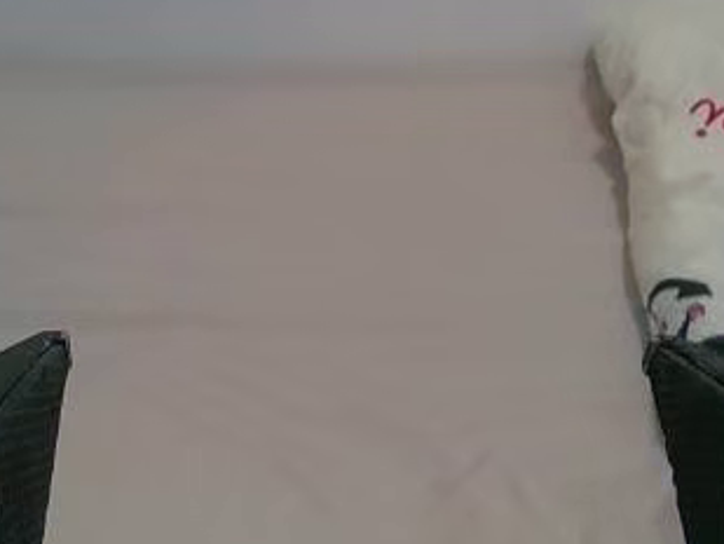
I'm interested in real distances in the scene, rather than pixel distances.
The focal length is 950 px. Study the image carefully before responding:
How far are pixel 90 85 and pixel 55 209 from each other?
0.18 metres

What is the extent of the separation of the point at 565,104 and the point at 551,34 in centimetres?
7.2

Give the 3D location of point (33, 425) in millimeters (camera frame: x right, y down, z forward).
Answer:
(-34, 16, 95)

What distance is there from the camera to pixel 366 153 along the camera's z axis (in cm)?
79.5

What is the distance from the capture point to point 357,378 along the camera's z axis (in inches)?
23.84

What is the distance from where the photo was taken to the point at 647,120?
0.70 metres

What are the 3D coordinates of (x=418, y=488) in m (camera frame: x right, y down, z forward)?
(0.030, 0.121, 0.543)

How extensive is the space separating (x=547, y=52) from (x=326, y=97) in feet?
0.67

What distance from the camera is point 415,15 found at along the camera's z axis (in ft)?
2.81

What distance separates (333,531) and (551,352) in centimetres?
19.1

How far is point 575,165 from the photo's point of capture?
30.55 inches

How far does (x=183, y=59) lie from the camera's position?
0.88 metres

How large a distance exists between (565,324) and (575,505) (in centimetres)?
14.2

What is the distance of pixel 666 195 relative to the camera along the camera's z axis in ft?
2.13

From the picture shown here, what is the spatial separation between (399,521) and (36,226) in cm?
38.6

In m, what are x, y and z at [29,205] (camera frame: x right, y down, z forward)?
(-0.269, -0.054, 0.750)

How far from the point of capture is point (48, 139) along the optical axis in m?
0.81

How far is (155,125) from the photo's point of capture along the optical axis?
0.82 metres
